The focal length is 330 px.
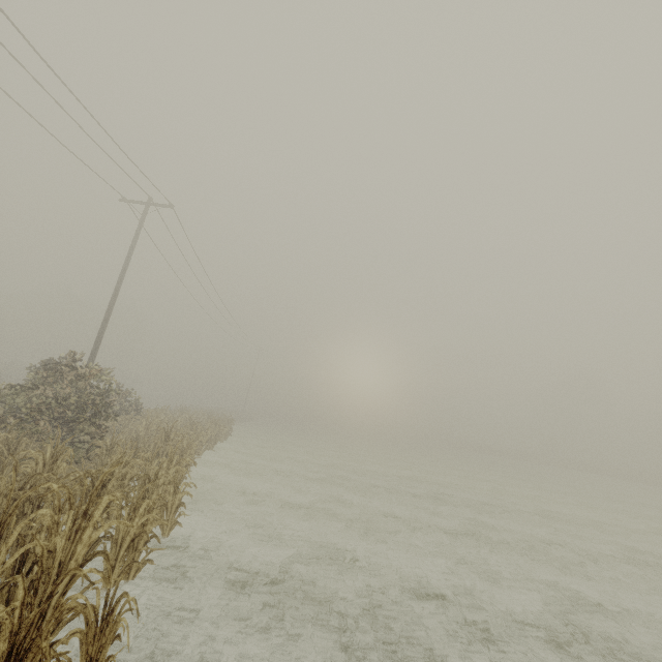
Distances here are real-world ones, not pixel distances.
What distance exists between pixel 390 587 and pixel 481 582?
234 cm

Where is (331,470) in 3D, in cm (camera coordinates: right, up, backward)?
(3, -814, -1936)

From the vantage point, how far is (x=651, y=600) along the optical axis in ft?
25.2

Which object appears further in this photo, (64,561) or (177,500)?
(177,500)

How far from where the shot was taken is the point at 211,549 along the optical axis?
696 cm

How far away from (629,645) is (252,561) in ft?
22.4

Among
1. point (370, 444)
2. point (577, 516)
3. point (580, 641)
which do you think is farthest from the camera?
point (370, 444)

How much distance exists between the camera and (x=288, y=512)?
404 inches

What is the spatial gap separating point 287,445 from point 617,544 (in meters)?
23.5

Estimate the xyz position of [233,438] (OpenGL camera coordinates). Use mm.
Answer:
(-8721, -9552, -29531)

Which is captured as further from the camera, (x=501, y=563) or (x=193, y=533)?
(x=501, y=563)

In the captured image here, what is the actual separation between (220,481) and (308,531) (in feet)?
18.3

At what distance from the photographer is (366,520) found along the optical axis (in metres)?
10.6

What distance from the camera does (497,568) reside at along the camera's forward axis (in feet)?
27.0

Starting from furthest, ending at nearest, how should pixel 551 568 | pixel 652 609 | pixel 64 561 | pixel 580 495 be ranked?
pixel 580 495 > pixel 551 568 > pixel 652 609 > pixel 64 561

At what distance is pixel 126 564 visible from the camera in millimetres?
5012

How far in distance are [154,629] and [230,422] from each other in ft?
74.1

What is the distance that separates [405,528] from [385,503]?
289 centimetres

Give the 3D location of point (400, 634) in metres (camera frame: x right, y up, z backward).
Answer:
(1.07, -4.65, -5.07)

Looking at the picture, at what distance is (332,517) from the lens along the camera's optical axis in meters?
10.4

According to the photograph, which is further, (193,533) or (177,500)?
(193,533)

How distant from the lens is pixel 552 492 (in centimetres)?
2584
